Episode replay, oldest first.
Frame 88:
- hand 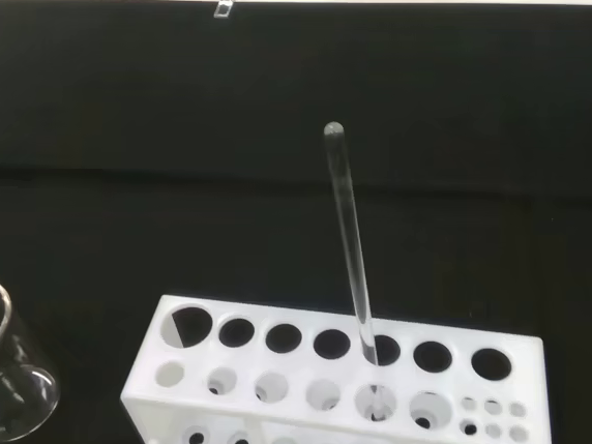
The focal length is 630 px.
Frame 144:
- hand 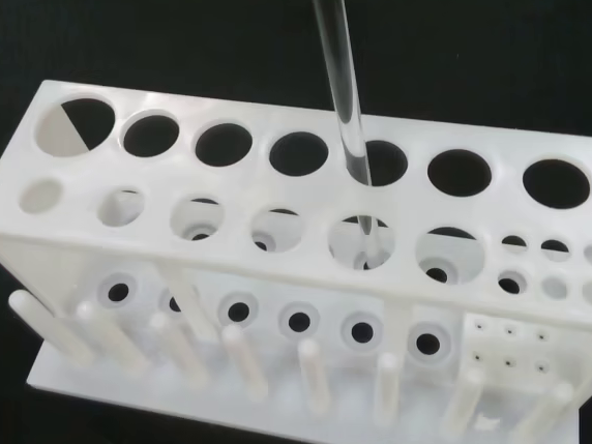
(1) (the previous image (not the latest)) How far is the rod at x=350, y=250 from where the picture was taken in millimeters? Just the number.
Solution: 292
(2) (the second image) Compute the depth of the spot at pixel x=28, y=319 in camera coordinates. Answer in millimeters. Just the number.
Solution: 234
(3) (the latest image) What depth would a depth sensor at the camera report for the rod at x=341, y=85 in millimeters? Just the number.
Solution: 182
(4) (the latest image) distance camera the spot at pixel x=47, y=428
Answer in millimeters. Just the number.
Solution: 273
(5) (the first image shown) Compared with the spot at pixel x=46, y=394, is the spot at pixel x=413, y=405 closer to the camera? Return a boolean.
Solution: True
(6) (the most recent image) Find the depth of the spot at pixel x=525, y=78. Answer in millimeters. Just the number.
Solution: 347
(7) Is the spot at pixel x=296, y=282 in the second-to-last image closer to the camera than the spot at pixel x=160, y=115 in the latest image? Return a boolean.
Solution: False
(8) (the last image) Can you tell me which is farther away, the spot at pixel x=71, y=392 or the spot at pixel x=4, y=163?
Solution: spot at pixel x=71, y=392
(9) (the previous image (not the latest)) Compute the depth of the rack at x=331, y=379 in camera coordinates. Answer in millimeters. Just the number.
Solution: 348
